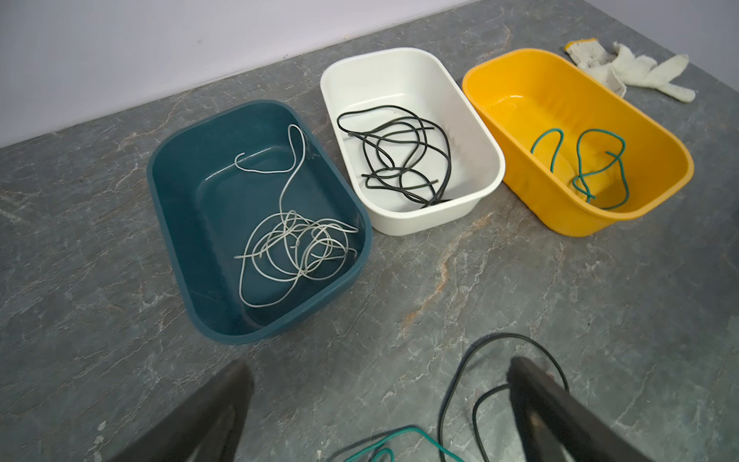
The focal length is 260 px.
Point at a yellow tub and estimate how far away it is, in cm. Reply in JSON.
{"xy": [529, 93], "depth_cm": 39.7}
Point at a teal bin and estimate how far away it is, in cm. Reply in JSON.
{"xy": [211, 199], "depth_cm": 32.2}
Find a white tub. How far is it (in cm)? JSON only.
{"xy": [404, 77], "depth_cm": 38.6}
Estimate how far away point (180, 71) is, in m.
0.433
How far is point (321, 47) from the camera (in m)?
0.502
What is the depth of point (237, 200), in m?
0.323
